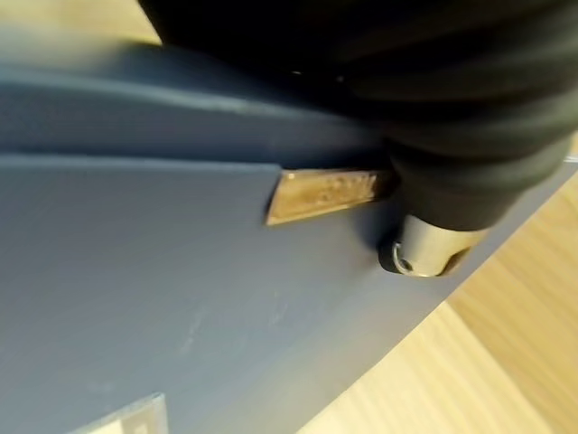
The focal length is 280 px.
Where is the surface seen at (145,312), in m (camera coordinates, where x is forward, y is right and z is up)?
(0.066, -0.035, -0.019)

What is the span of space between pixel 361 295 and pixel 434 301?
0.089m

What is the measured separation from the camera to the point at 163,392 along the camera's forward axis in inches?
3.36

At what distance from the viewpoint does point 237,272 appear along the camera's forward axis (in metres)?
0.073

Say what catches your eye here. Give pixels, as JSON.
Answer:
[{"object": "blue folder", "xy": [163, 297]}]

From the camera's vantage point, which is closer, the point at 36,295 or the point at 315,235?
the point at 36,295

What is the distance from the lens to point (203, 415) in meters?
0.106

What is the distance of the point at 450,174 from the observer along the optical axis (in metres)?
0.061

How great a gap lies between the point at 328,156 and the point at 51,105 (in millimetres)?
49

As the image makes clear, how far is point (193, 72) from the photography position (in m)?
0.049

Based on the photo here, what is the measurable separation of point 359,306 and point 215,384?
0.211 ft

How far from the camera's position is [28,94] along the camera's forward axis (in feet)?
0.115

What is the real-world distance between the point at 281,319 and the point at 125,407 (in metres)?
0.050

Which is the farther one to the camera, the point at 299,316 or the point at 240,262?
the point at 299,316

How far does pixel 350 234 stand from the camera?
0.088m

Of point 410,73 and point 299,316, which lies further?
point 299,316

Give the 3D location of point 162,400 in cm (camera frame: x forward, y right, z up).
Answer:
(8.7, -4.1, -5.3)

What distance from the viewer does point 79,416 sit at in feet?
0.242
